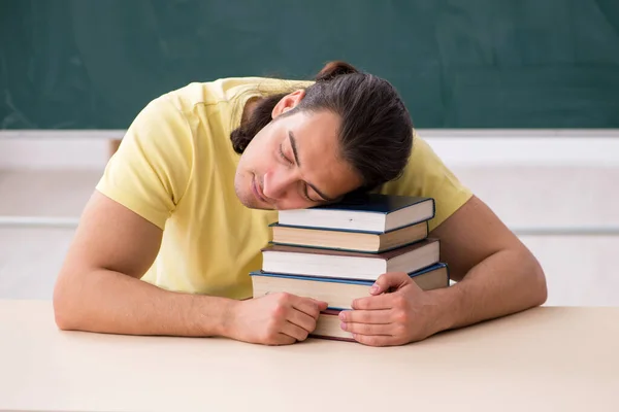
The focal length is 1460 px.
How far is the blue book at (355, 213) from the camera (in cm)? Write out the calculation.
Opposite edges: (280, 210), (424, 221)
Actual size ≈ 22.9 cm
Apparent size = √((424 − 280)² + (221 − 210)²) = 144 px
Depth = focal length × actual size / apparent size = 1460 × 22.9 / 144 = 232.2 cm
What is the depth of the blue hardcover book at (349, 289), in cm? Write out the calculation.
Opposite edges: (253, 292), (448, 284)
Actual size ≈ 31.1 cm
Apparent size = √((448 − 253)² + (292 − 284)²) = 195 px
Depth = focal length × actual size / apparent size = 1460 × 31.1 / 195 = 232.9 cm
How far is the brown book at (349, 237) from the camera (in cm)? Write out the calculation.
Opposite edges: (272, 239), (427, 237)
Actual size ≈ 24.6 cm
Apparent size = √((427 − 272)² + (239 − 237)²) = 155 px
Depth = focal length × actual size / apparent size = 1460 × 24.6 / 155 = 231.7 cm
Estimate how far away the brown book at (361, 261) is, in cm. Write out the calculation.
Opposite edges: (261, 264), (439, 258)
Actual size ≈ 28.0 cm
Apparent size = √((439 − 261)² + (264 − 258)²) = 178 px
Depth = focal length × actual size / apparent size = 1460 × 28.0 / 178 = 229.7 cm
